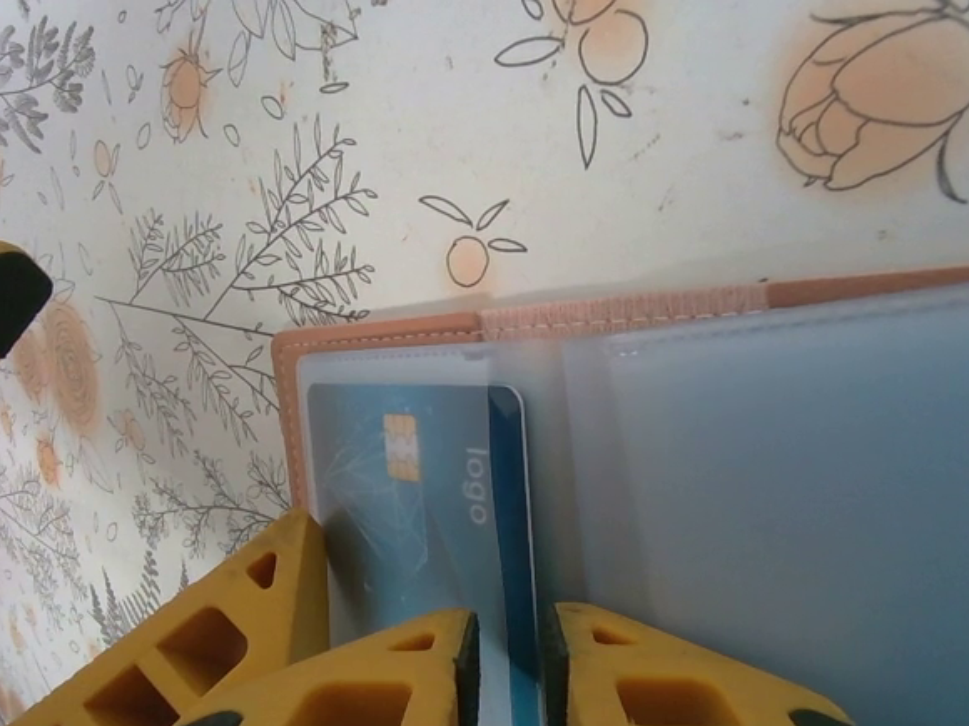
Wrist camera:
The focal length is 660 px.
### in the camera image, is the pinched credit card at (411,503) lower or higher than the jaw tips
higher

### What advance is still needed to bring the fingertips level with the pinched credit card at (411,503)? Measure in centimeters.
~2.2 centimeters

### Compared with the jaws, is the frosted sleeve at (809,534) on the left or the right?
right

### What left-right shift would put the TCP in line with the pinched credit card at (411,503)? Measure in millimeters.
17 millimeters to the left

